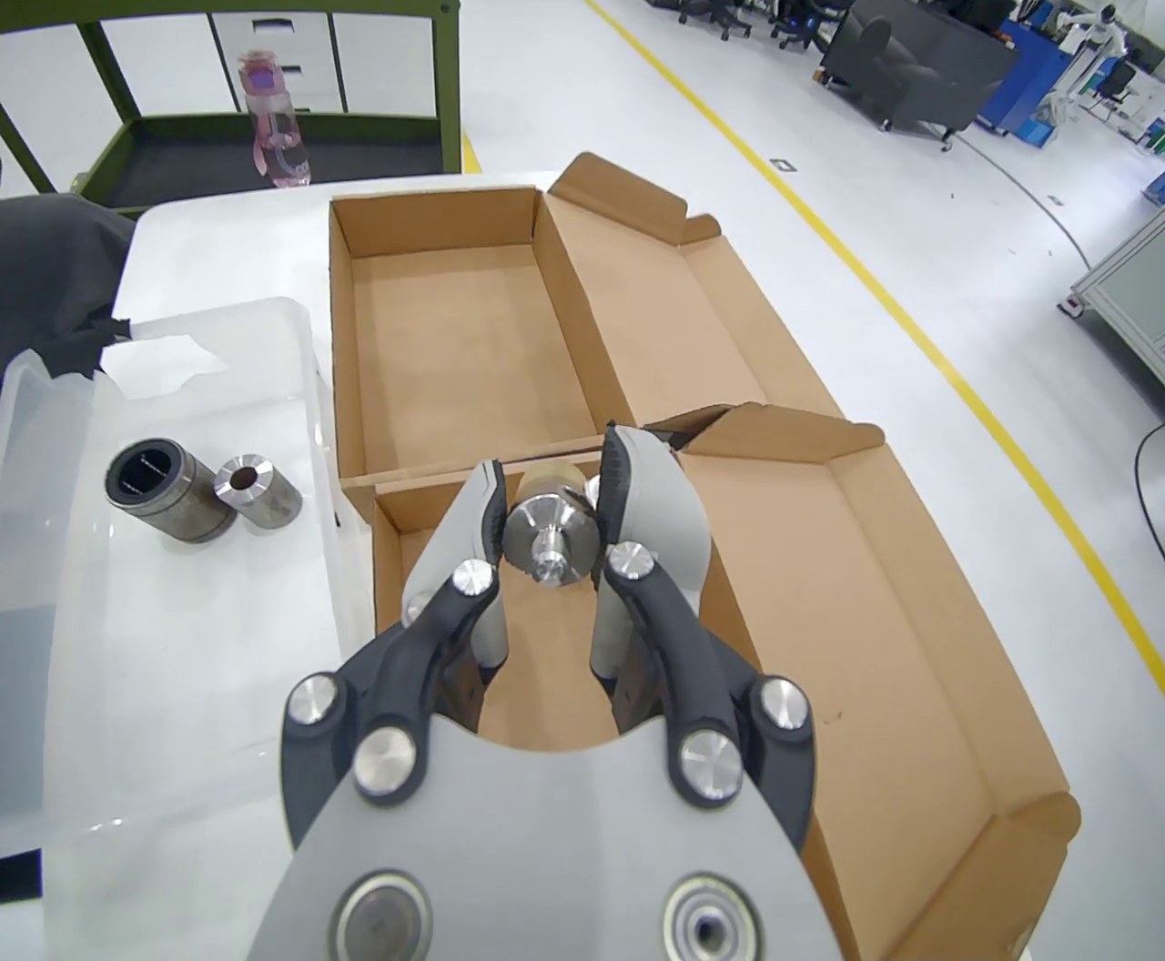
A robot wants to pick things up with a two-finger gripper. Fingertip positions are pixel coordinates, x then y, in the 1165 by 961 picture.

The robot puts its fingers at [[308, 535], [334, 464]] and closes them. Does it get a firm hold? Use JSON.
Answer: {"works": false, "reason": "misses"}

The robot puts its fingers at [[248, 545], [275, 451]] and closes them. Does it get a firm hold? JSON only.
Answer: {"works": true}

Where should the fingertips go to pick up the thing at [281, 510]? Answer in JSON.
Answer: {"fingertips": [[248, 540], [278, 456]]}

